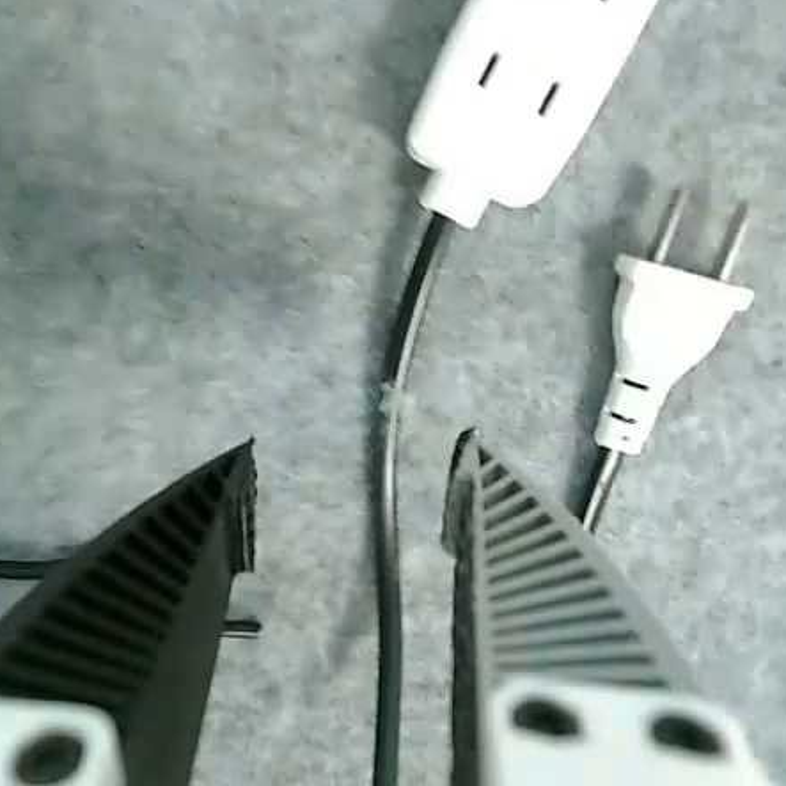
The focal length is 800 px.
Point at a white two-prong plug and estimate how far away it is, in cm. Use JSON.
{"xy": [673, 314], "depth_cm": 17.4}
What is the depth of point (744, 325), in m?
0.171
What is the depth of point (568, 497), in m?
0.185
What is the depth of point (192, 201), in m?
0.206
